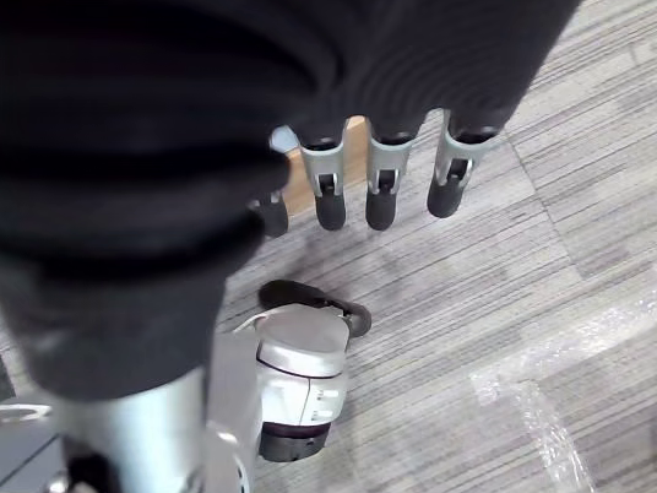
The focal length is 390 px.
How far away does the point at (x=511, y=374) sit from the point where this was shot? Estimated at 0.588 metres.
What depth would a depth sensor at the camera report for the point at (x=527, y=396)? Looks like 0.583 metres.
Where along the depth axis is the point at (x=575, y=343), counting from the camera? That's 0.593 metres.
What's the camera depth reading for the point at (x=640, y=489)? It's roughly 0.564 metres from the lens.
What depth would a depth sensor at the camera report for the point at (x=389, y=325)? Roughly 0.596 metres from the viewpoint.
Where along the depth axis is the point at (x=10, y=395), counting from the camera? I'd estimate 0.580 metres.
